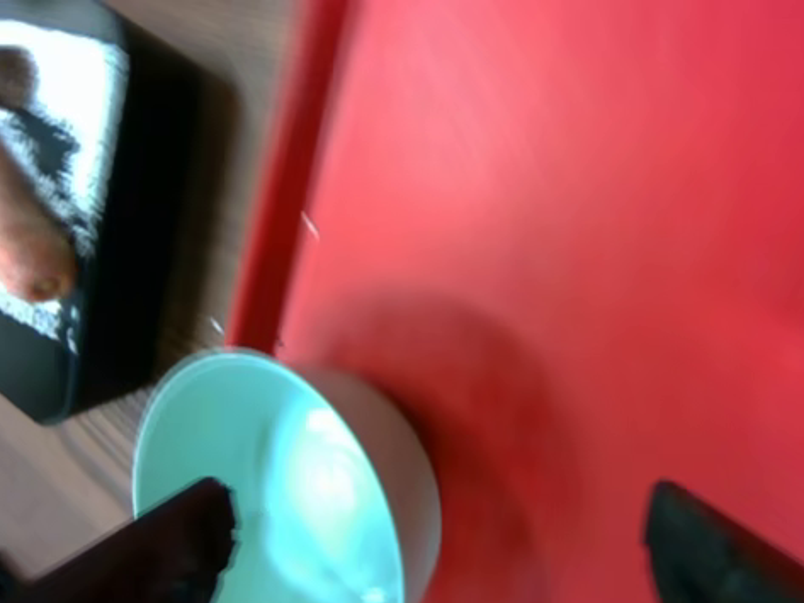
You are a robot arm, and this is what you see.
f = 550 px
Along the gripper's forward direction, how far do the fingertips have left to the bowl at 296,435?
A: 5.0 cm
B: 10.6 cm
-> B
quick check: the black tray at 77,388 left or right of the tool tip
A: left
B: right
-> A
Sideways distance, fingertips to the bowl at 296,435?
A: right: 5.6 cm
B: left: 5.6 cm
-> B
Distance from the jaw tips to the black tray along the approach axis?
A: 12.7 cm
B: 41.5 cm
C: 22.9 cm
-> A
